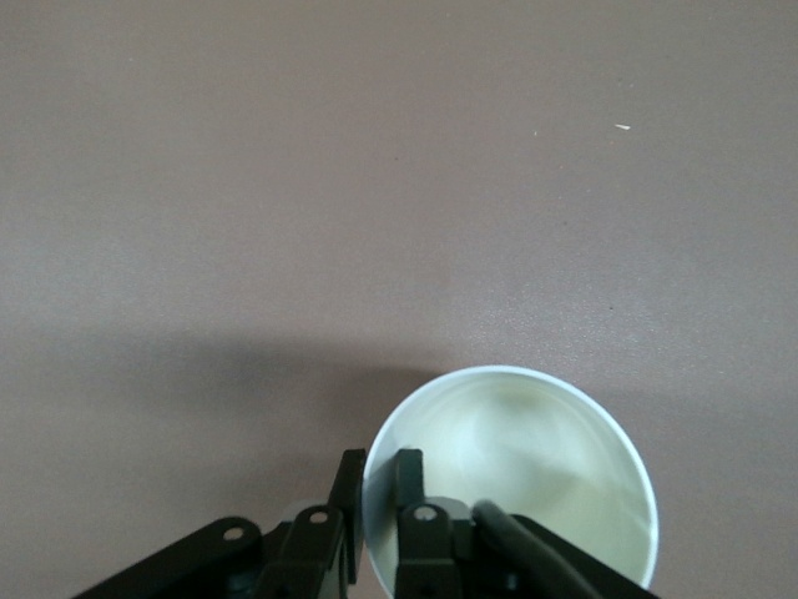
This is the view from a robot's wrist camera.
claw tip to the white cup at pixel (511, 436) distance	61mm.
